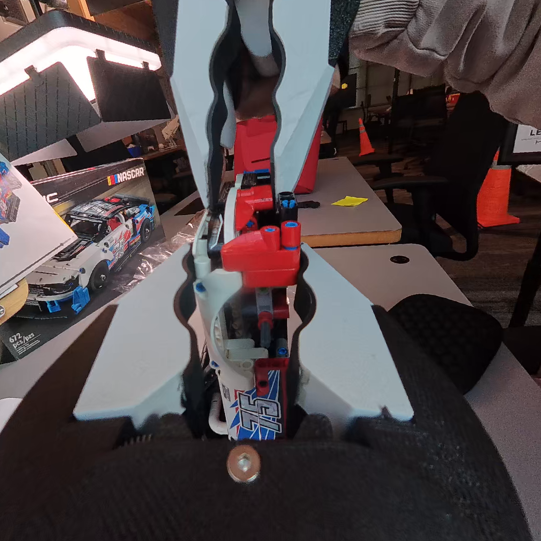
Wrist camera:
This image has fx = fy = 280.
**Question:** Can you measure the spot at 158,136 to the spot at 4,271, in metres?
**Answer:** 4.027 m

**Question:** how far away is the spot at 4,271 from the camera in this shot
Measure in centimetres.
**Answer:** 30.7 cm

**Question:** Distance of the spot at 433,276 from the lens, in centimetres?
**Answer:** 54.2 cm

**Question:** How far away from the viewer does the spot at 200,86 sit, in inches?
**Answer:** 5.0 in

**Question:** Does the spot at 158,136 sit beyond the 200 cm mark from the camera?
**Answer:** yes

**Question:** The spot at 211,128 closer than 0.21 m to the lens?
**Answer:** yes

